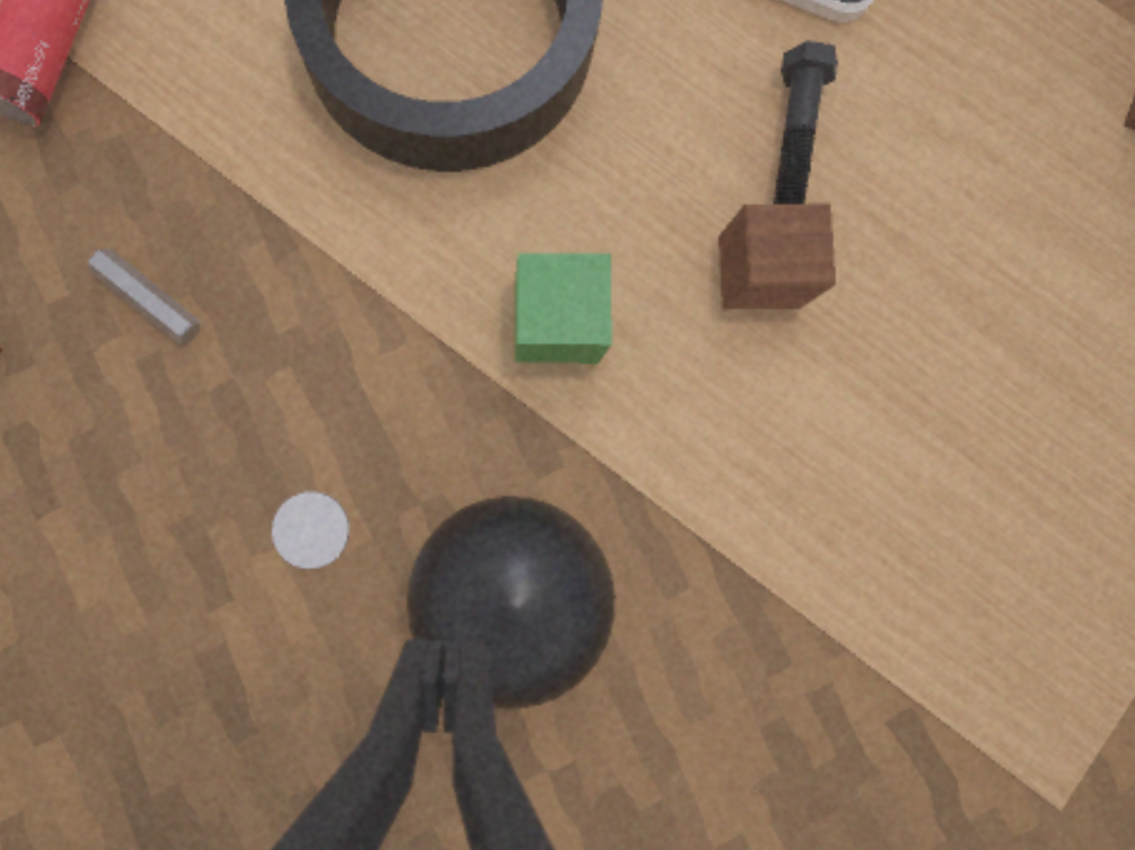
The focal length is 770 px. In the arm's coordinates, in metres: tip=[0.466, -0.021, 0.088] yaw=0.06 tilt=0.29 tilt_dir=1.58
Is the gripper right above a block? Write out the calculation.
Block: at (562, 307)
Going straight down, the gripper lands at: (456, 627)
Error right in the picture ≈ 0.029 m
Error up in the picture ≈ 0.085 m
Picture right, in the arm's axes = (cos(yaw), sin(yaw)) = (cos(0.06), sin(0.06)) = (0.998, 0.060)
Picture up, in the arm's axes = (-sin(yaw), cos(yaw)) = (-0.060, 0.998)
Move = error right × picture right + error up × picture up = 0.029 × (0.998, 0.060) + 0.085 × (-0.060, 0.998) = (0.024, 0.087) m
Goal = tip + move = (0.466, -0.021) + (0.024, 0.087) = (0.490, 0.066) m
Length of the move = √(0.024² + 0.087²) = 0.090 m
Lined up (within 0.02 m)? 0.090 ≥ 0.02, so no
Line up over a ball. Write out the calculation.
Ball: at (517, 594)
Going straight down, the gripper lands at: (456, 627)
Error right in the picture ≈ 0.015 m
Error up in the picture ≈ 0.008 m
Picture right, in the arm's axes = (cos(yaw), sin(yaw)) = (cos(0.06), sin(0.06)) = (0.998, 0.060)
Picture up, in the arm's axes = (-sin(yaw), cos(yaw)) = (-0.060, 0.998)
Move = error right × picture right + error up × picture up = 0.015 × (0.998, 0.060) + 0.008 × (-0.060, 0.998) = (0.014, 0.009) m
Goal = tip + move = (0.466, -0.021) + (0.014, 0.009) = (0.480, -0.012) m
Length of the move = √(0.014² + 0.009²) = 0.017 m
Lined up to begin with (within 0.02 m)? 0.017 < 0.02, so yes
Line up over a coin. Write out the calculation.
Coin: at (310, 529)
Going straight down, the gripper lands at: (456, 627)
Error right in the picture ≈ -0.048 m
Error up in the picture ≈ 0.023 m
Picture right, in the arm's axes = (cos(yaw), sin(yaw)) = (cos(0.06), sin(0.06)) = (0.998, 0.060)
Picture up, in the arm's axes = (-sin(yaw), cos(yaw)) = (-0.060, 0.998)
Move = error right × picture right + error up × picture up = -0.048 × (0.998, 0.060) + 0.023 × (-0.060, 0.998) = (-0.049, 0.020) m
Goal = tip + move = (0.466, -0.021) + (-0.049, 0.020) = (0.417, -0.001) m
Length of the move = √((-0.049)² + 0.020²) = 0.053 m
Lined up to begin with (within 0.02 m)? 0.053 ≥ 0.02, so no
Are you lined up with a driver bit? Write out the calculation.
Driver bit: at (143, 295)
Going straight down, the gripper lands at: (456, 627)
Error right in the picture ≈ -0.099 m
Error up in the picture ≈ 0.095 m
Picture right, in the arm's axes = (cos(yaw), sin(yaw)) = (cos(0.06), sin(0.06)) = (0.998, 0.060)
Picture up, in the arm's axes = (-sin(yaw), cos(yaw)) = (-0.060, 0.998)
Move = error right × picture right + error up × picture up = -0.099 × (0.998, 0.060) + 0.095 × (-0.060, 0.998) = (-0.105, 0.089) m
Goal = tip + move = (0.466, -0.021) + (-0.105, 0.089) = (0.361, 0.068) m
Length of the move = √((-0.105)² + 0.089²) = 0.138 m
Lined up (within 0.02 m)? 0.138 ≥ 0.02, so no
